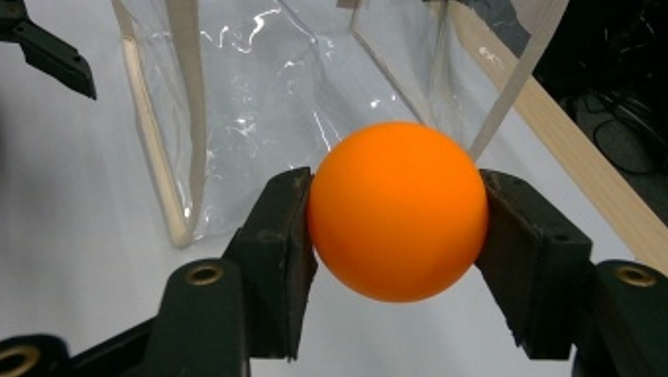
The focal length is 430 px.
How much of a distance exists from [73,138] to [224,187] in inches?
4.27

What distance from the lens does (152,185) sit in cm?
29.5

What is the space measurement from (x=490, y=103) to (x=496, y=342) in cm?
25.0

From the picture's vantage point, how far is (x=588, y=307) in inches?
2.63

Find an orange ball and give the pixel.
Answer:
(395, 211)

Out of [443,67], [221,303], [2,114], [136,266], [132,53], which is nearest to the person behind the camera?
[221,303]

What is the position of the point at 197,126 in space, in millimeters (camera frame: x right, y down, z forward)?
(-59, -27, 190)

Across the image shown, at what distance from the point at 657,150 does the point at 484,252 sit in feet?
5.904

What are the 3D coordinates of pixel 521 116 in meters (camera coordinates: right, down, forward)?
(0.209, -0.080, 0.461)

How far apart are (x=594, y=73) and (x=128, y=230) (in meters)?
1.709

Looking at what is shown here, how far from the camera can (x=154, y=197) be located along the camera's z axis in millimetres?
291

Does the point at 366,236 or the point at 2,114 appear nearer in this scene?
the point at 366,236

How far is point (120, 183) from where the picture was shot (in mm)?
292

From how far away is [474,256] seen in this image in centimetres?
8.8

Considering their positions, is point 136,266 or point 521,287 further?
point 136,266

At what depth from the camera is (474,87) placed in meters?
0.441

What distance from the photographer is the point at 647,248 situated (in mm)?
382

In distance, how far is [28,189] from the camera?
27.6 centimetres
